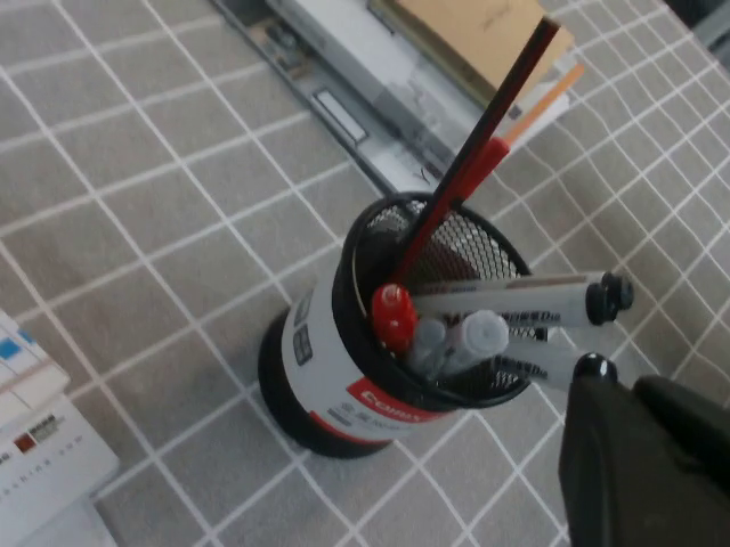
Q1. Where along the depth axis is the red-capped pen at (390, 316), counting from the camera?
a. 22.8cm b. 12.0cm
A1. a

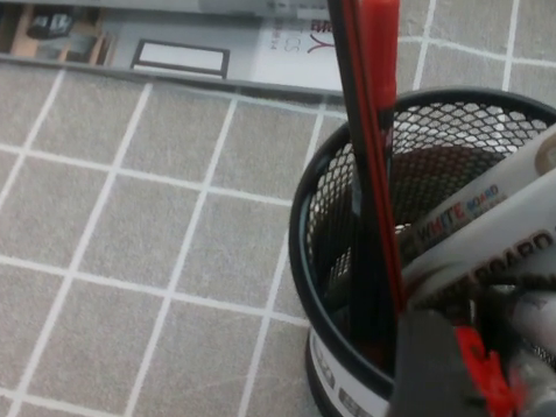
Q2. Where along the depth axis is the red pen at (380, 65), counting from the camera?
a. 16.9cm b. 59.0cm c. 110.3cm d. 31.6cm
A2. a

